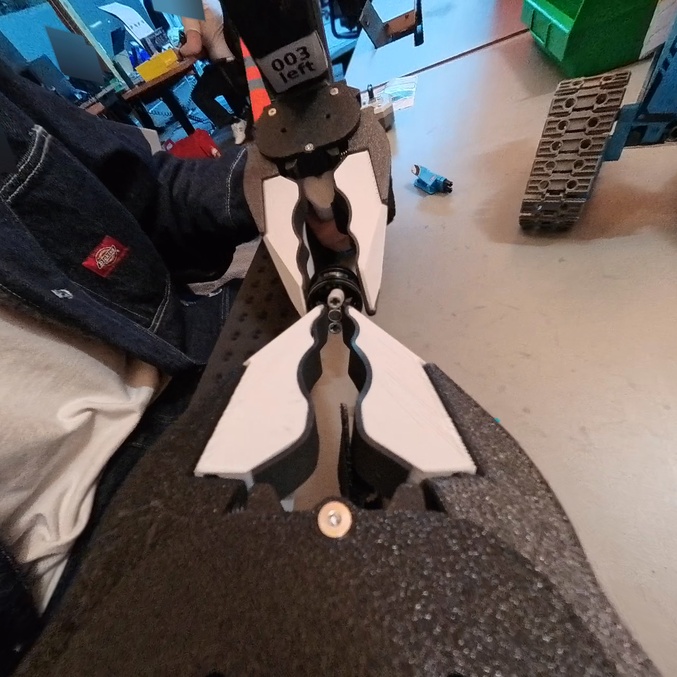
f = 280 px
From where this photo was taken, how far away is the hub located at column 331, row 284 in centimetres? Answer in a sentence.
The hub located at column 331, row 284 sits about 15.4 cm away.
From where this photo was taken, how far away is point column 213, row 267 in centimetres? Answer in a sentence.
Point column 213, row 267 sits about 41.0 cm away.
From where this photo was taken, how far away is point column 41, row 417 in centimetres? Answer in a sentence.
Point column 41, row 417 sits about 23.5 cm away.
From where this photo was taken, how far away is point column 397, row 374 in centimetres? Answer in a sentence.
Point column 397, row 374 sits about 9.1 cm away.
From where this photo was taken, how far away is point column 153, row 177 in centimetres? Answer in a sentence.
Point column 153, row 177 sits about 32.7 cm away.
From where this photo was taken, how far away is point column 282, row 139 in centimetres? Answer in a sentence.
Point column 282, row 139 sits about 18.6 cm away.
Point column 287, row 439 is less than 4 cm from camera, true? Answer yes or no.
No.
